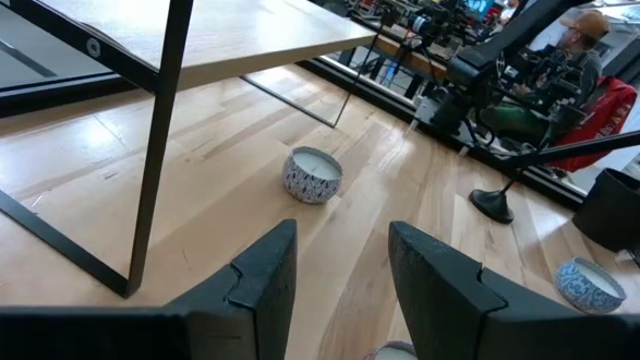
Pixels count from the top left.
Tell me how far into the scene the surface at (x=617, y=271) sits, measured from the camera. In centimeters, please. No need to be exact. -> It's roughly 54 centimeters from the lens.
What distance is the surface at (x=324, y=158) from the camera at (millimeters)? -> 387 millimeters, roughly.
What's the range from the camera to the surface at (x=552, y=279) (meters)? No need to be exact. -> Roughly 0.44 meters from the viewpoint.
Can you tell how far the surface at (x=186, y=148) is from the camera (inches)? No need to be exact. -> Approximately 14 inches.
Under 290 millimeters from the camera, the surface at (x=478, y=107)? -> no
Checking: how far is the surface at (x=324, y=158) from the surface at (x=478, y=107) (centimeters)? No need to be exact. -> Roughly 44 centimeters in a straight line.
